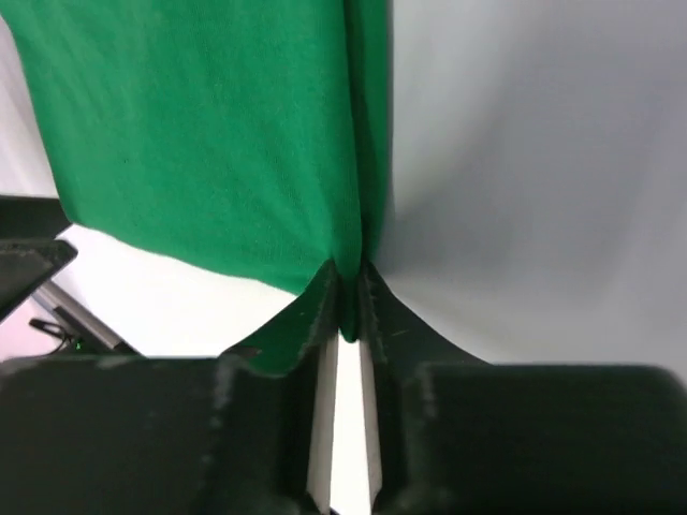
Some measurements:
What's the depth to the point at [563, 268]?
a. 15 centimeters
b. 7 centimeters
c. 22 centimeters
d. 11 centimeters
d.
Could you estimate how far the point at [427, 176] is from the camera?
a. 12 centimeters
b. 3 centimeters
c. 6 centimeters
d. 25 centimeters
a.
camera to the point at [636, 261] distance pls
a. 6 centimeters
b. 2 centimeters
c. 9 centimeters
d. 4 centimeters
c.
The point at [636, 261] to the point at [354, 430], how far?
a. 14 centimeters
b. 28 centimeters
a.
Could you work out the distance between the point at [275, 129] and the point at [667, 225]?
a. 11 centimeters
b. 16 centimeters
a.
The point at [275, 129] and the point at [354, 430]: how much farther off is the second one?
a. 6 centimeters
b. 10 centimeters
a.
